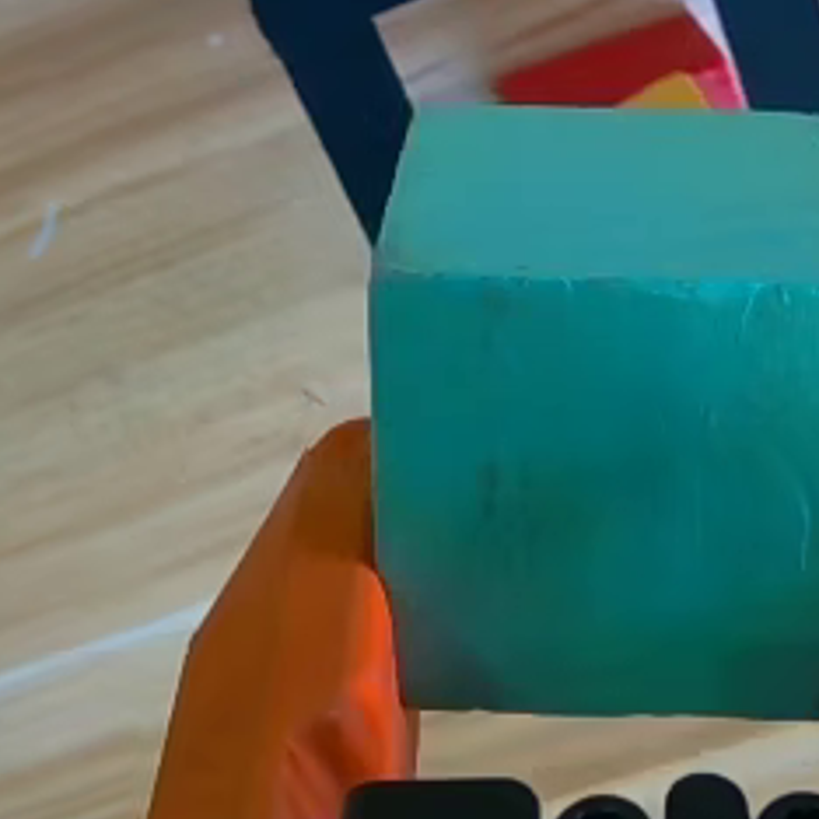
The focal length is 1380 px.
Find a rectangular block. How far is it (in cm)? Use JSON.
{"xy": [652, 323], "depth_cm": 9.7}
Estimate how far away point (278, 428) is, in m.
0.304
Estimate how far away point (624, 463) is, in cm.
10.3
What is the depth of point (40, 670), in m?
0.330
